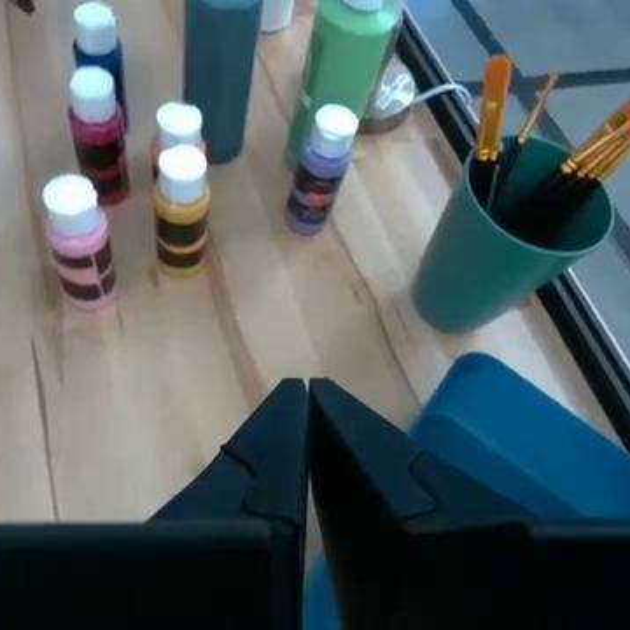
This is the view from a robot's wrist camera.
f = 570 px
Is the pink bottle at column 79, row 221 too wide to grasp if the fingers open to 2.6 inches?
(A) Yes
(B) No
B
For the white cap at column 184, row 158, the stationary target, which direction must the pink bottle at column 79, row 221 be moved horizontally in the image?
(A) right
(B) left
A
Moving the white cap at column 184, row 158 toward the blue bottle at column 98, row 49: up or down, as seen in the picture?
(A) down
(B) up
B
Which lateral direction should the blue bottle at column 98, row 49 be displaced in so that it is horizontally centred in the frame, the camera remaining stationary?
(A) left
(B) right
B
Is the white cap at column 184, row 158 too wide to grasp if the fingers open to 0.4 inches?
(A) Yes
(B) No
A
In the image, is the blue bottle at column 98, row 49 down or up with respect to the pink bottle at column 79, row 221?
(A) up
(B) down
A
